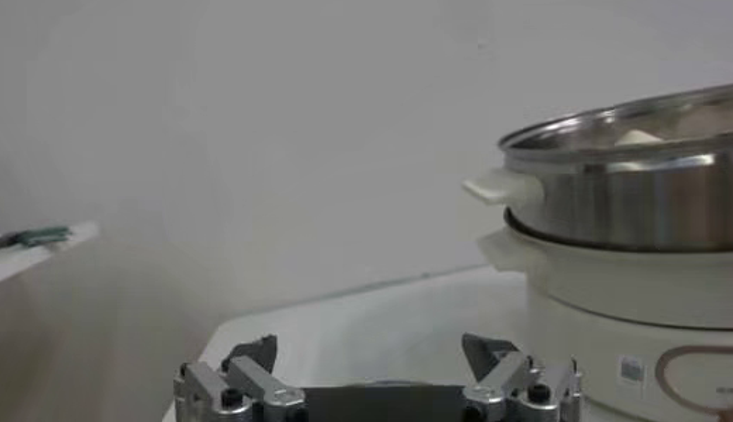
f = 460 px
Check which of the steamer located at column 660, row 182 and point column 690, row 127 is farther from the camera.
point column 690, row 127
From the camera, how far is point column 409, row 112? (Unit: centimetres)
69.1
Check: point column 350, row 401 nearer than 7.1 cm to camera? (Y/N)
N
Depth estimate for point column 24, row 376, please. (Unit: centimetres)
76.3
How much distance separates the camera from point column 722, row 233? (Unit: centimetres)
28.9
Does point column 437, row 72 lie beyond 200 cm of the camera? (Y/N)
N
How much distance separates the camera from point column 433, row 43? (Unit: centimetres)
67.1
